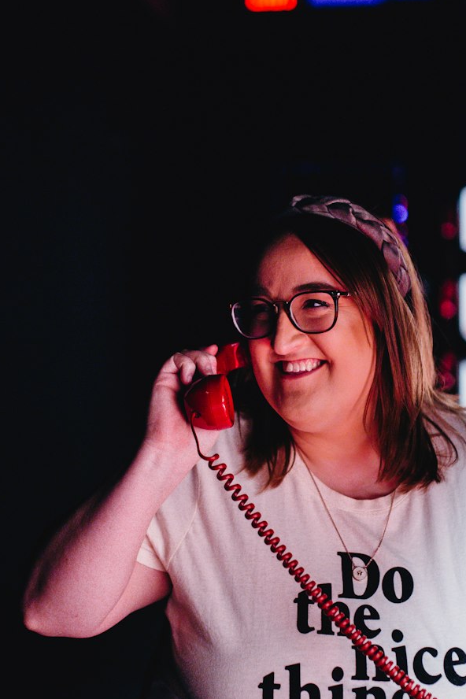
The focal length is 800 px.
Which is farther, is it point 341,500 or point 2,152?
point 2,152

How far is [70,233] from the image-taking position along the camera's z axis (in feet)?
11.2

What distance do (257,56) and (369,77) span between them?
0.77 meters

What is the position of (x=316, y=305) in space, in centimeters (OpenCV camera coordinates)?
(13, -7, 125)

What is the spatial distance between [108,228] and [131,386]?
977 millimetres

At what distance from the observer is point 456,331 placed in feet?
19.1

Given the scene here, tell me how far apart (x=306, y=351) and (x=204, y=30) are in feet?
14.7

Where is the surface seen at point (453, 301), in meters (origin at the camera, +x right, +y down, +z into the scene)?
(1.69, -0.37, 6.01)

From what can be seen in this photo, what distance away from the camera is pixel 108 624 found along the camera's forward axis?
1.21m

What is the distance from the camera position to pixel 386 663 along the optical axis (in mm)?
1079

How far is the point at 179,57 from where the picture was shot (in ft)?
17.1

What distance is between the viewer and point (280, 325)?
1.24 meters

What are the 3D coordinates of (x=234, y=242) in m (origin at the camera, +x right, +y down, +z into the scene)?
(0.02, -0.76, 5.68)

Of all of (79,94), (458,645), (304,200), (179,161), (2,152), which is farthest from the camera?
(179,161)

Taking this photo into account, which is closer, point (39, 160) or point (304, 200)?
point (304, 200)

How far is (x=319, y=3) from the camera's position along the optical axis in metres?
5.08

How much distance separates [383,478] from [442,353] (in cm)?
509

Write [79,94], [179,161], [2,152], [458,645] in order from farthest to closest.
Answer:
[179,161] → [79,94] → [2,152] → [458,645]

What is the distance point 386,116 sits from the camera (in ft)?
18.0

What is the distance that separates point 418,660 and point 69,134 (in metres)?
2.86

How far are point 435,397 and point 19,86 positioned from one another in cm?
201

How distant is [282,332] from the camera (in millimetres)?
1231

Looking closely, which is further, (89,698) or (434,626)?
(89,698)
